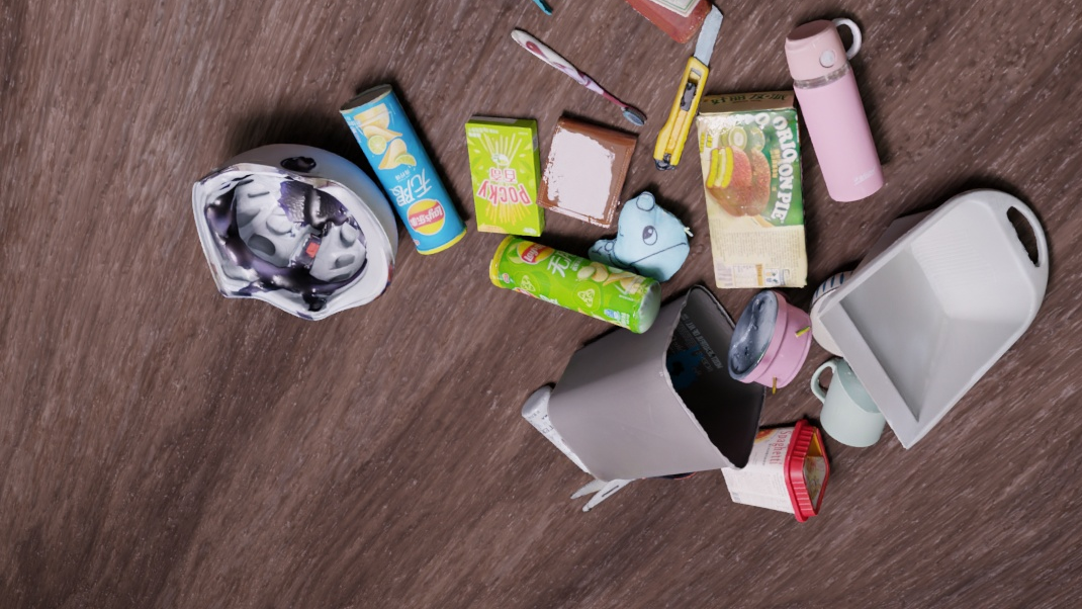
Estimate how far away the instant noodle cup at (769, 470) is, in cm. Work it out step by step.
Edge pixels: (722, 470), (829, 470)
Actual size across the line of sight ≈ 15.2 cm
Size in the image = 829 - 722 = 107 px
Focal length ≈ 930 px
Depth = focal length × actual size / size in the image = 930 × 15.2 / 107 = 132.1 cm
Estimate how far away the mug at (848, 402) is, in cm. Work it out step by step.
Edge pixels: (819, 365), (874, 444)
Actual size across the line of sight ≈ 12.8 cm
Size in the image = √((874 - 819)² + (444 - 365)²) = 96 px
Depth = focal length × actual size / size in the image = 930 × 12.8 / 96 = 124.0 cm
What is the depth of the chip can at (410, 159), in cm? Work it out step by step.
Edge pixels: (363, 91), (447, 249)
Actual size across the line of sight ≈ 22.5 cm
Size in the image = √((447 - 363)² + (249 - 91)²) = 179 px
Depth = focal length × actual size / size in the image = 930 × 22.5 / 179 = 116.9 cm
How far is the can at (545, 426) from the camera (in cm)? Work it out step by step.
Edge pixels: (549, 384), (588, 473)
Actual size across the line of sight ≈ 14.4 cm
Size in the image = √((588 - 549)² + (473 - 384)²) = 97 px
Depth = focal length × actual size / size in the image = 930 × 14.4 / 97 = 138.1 cm
